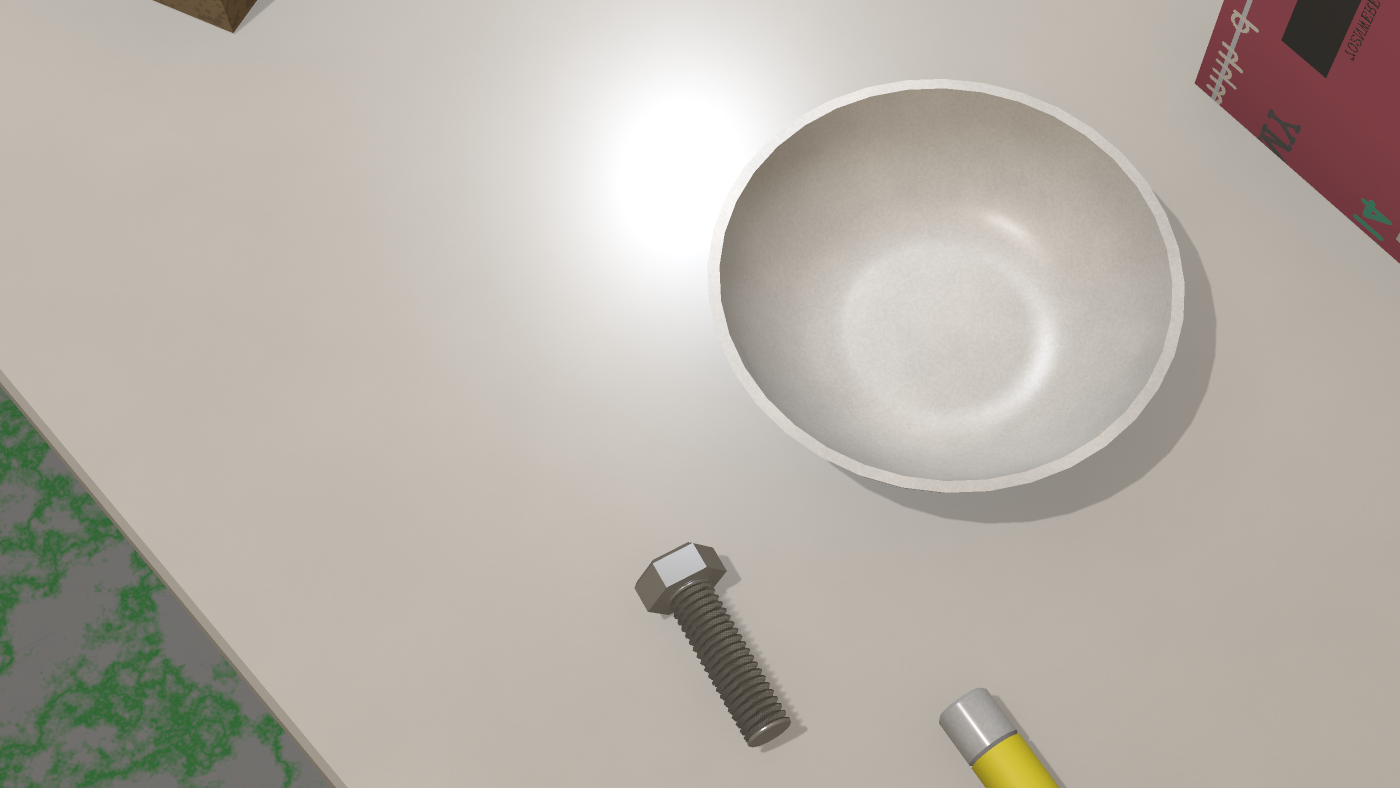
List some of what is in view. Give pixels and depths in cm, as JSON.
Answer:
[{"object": "bolt", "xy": [713, 636], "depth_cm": 46.6}]

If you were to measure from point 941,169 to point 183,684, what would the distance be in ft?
2.86

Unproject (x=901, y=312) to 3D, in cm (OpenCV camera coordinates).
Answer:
(5.2, -2.1, 51.6)

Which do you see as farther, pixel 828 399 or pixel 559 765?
pixel 828 399

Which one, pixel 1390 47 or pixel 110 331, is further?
pixel 110 331

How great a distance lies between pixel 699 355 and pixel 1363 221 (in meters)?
0.18

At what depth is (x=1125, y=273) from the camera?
504 millimetres

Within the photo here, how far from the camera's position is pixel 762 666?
0.48 meters

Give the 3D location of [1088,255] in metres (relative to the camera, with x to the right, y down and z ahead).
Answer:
(0.100, -0.036, 0.513)

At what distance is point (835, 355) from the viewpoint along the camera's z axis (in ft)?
1.68

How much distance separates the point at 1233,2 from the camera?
0.51 meters

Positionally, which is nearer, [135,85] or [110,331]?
[110,331]

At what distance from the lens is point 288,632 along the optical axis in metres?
0.48

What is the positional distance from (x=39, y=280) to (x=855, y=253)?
0.22 m

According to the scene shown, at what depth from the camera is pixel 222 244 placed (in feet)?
1.75

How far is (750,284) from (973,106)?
76 millimetres

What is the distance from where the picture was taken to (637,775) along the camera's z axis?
46.6 cm

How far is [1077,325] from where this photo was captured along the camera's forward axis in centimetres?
51.0
